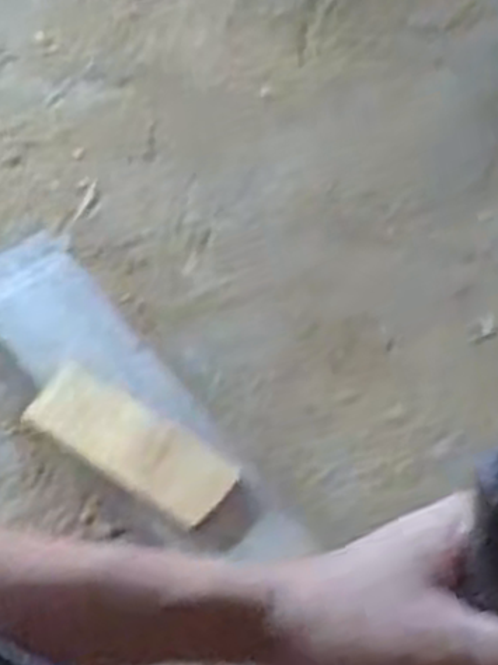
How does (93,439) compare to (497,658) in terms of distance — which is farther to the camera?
(93,439)

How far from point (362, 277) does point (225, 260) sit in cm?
9.2

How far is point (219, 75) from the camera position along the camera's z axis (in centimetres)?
81.5

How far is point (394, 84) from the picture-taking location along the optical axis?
0.803m

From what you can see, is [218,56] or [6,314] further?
[218,56]

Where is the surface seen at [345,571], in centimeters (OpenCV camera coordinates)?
(3.3, 8.2, 38.3)

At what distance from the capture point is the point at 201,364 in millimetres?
690

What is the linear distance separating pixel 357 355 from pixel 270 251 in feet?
0.306

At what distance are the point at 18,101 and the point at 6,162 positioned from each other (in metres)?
0.060

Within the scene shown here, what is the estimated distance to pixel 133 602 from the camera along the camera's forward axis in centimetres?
37.0

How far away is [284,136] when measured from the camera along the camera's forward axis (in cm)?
77.2

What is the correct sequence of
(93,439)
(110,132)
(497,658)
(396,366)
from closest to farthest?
(497,658) < (93,439) < (396,366) < (110,132)

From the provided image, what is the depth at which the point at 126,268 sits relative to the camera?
0.721 metres

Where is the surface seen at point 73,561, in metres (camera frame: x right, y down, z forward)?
(-0.060, 0.078, 0.371)

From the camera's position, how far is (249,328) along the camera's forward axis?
2.303 feet

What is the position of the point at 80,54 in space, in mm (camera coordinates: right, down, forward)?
(-131, -216, 822)

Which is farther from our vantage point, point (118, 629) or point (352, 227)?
point (352, 227)

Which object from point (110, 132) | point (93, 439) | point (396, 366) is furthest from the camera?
point (110, 132)

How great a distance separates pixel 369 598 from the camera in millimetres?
374

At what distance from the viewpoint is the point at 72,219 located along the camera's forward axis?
742 mm

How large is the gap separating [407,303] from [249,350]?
10.7 centimetres

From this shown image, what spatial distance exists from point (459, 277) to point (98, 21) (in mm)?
357
